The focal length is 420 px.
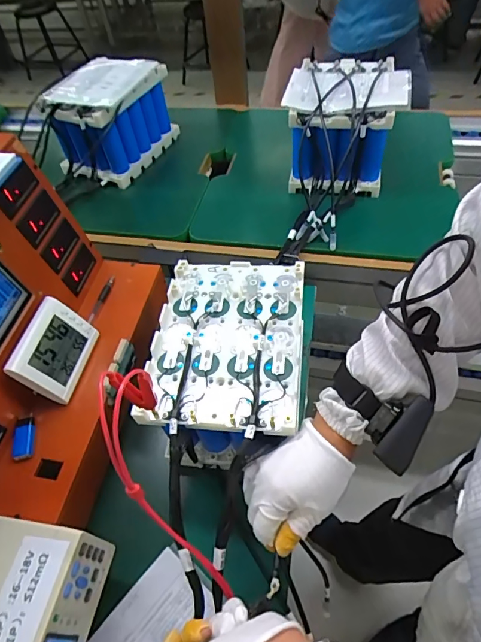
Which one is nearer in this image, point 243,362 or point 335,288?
point 243,362

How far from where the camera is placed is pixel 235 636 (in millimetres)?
328

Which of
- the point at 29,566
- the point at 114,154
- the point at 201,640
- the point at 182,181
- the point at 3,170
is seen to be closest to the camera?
the point at 201,640

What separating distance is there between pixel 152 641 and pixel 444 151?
1.127 m

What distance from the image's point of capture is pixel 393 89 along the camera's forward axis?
2.463 ft

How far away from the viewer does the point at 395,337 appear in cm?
38.9

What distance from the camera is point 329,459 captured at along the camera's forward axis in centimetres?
39.2

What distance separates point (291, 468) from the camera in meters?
0.399

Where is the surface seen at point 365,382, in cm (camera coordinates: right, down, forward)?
(12.0, 5.9, 39.8)

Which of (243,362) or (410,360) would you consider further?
(243,362)

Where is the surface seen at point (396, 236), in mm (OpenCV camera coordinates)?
(427, -232, 1138)

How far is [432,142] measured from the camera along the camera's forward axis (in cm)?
101.1

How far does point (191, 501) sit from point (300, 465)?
0.677 feet

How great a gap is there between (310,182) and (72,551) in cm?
71.5

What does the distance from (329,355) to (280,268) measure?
543 millimetres

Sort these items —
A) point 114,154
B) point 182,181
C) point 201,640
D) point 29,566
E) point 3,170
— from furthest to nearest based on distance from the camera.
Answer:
1. point 182,181
2. point 114,154
3. point 3,170
4. point 29,566
5. point 201,640

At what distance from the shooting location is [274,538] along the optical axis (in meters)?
0.390

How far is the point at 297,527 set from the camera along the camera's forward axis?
1.276 ft

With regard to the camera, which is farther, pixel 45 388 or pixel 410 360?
pixel 45 388

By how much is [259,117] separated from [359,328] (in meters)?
0.610

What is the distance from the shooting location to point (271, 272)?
1.851 ft

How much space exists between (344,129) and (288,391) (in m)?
0.511

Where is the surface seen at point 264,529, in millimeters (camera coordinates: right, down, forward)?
(23, 196, 392)
